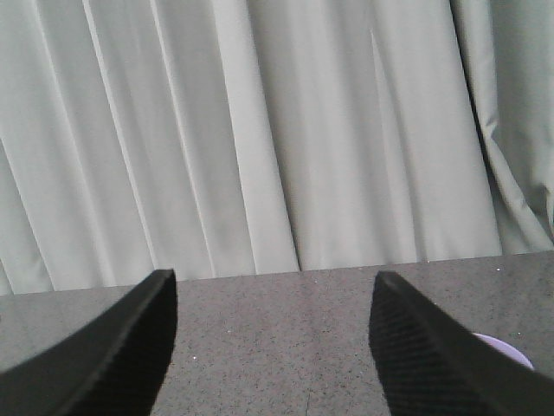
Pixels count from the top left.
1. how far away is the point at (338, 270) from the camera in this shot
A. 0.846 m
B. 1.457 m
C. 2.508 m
A. 0.846 m
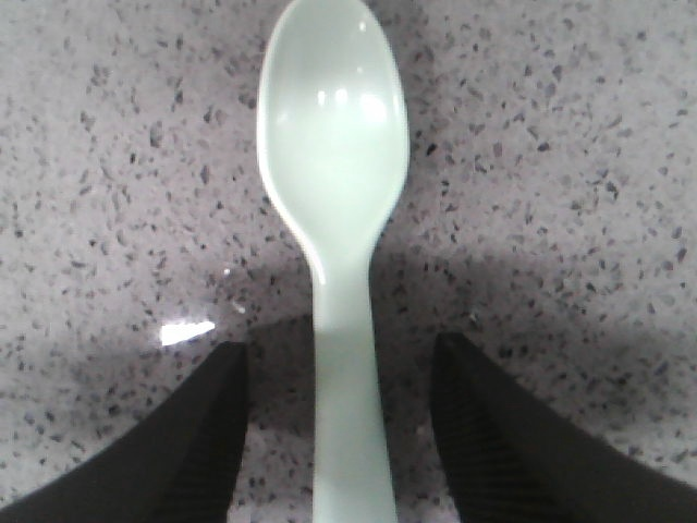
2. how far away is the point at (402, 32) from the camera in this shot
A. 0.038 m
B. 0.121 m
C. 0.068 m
B. 0.121 m
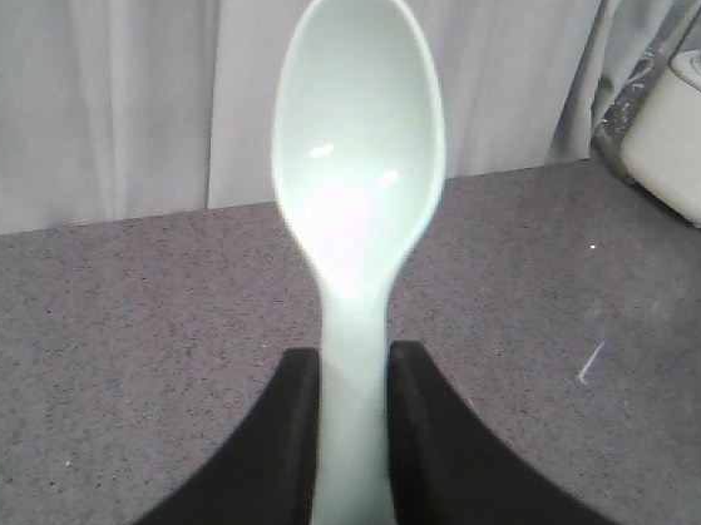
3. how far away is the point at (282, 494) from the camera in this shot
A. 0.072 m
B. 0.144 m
A. 0.072 m
